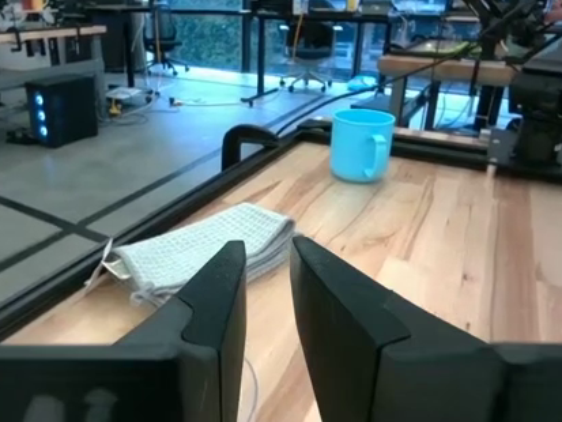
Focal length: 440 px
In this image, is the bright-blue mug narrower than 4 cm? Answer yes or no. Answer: no
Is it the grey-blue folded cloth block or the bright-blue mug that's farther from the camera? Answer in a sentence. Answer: Of the pair the grey-blue folded cloth block and the bright-blue mug, the one farther out is the bright-blue mug.
